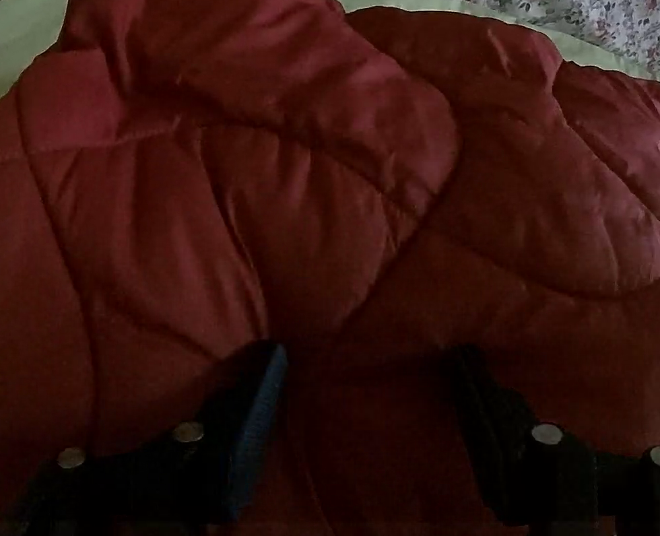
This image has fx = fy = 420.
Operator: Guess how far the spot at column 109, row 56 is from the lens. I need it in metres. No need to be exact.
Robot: Looks like 0.13 metres.
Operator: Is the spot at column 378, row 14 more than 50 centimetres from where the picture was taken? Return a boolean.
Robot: false
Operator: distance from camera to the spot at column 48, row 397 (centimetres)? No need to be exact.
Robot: 9 centimetres or so.
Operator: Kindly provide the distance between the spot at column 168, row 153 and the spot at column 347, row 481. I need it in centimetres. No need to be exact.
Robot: Best guess: 11 centimetres.
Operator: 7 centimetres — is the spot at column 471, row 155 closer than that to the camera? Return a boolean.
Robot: false
